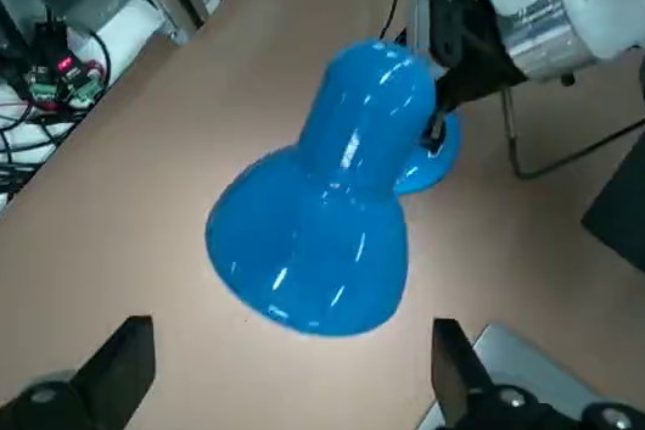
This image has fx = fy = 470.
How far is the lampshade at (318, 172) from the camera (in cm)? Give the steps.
Physical size ≈ 13.6 cm
Endpoints: (294, 329), (337, 54)
Size in pixels = √((337 − 294)² + (329 − 54)²) = 278 px
Depth = focal length × physical size / size in pixels = 470 × 13.6 / 278 = 23.0 cm
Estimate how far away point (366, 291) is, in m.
0.23
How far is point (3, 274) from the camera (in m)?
0.53
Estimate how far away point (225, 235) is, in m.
0.24
